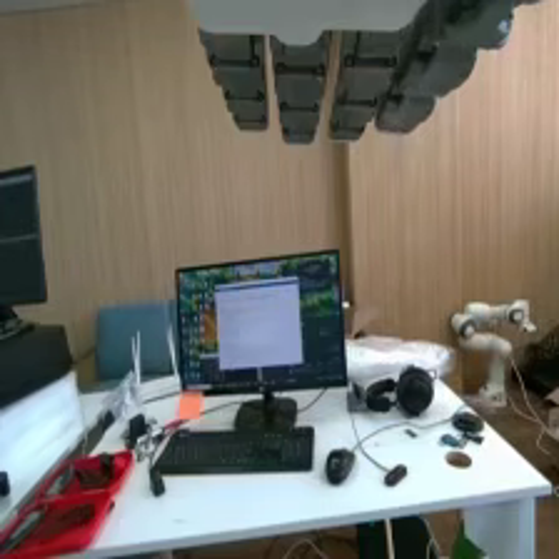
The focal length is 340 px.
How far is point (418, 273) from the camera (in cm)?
270.4
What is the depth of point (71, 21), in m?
2.696
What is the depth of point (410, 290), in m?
2.707
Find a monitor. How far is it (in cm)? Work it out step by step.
Location: (260, 323)
Edges: (180, 348), (344, 335)
Size in the image = √((344 - 180)² + (348 - 335)²) = 165 px
Real size ≈ 54.4 cm
Distance = focal length × real size / size in the image = 340 × 54.4 / 165 = 112.1 cm
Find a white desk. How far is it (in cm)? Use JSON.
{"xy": [250, 512], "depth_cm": 78.1}
